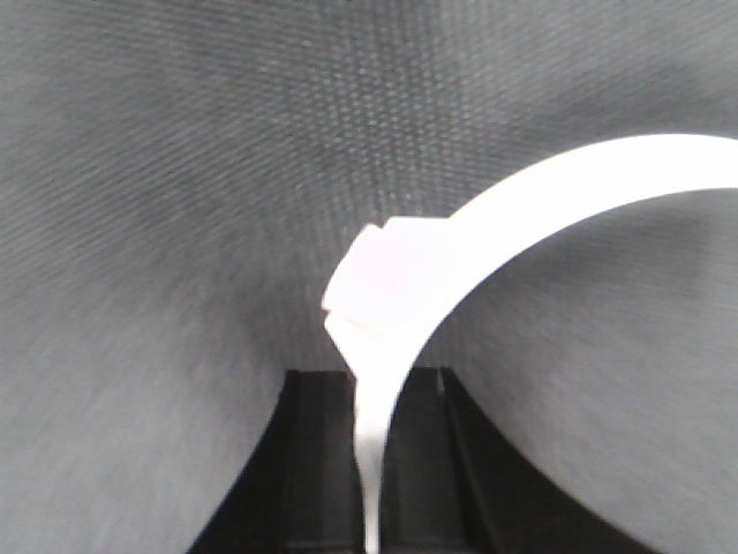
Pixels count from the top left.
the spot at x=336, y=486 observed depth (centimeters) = 8.2
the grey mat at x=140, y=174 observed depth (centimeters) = 11.3
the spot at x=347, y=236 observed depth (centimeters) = 11.9
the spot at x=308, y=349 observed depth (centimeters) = 12.4
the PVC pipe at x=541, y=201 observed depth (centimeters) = 10.5
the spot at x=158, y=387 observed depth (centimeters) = 12.5
